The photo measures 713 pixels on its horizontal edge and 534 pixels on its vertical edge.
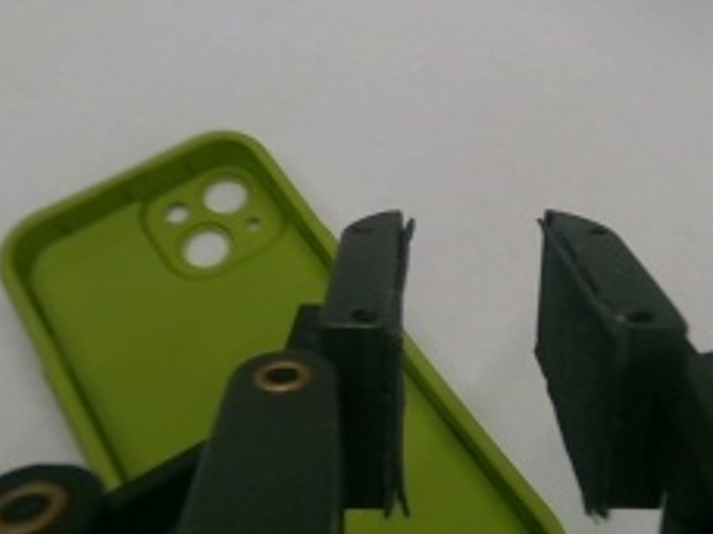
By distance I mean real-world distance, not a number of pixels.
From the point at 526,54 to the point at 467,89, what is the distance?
2.8 centimetres

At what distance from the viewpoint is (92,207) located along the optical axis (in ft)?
0.637

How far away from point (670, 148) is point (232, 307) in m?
0.144

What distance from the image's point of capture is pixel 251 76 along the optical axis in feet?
0.740

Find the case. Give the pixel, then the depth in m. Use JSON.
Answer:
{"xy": [148, 310], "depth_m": 0.183}

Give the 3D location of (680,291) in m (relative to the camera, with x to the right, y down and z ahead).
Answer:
(0.091, 0.007, 0.184)

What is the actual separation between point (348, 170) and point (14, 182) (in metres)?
0.098

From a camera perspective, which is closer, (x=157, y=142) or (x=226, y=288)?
(x=226, y=288)

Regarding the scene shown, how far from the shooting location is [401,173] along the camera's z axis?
0.206 metres

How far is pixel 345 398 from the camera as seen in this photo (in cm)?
8.1

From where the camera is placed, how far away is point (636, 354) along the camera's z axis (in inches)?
2.92

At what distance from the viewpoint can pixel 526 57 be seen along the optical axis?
0.230 m

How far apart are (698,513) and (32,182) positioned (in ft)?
0.639

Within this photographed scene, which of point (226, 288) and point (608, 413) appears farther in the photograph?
point (226, 288)

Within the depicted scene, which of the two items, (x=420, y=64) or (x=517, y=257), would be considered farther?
(x=420, y=64)

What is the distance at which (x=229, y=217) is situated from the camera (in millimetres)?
197

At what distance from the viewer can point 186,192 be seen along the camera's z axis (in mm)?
201

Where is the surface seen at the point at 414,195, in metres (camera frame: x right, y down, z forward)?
(0.018, -0.022, 0.202)
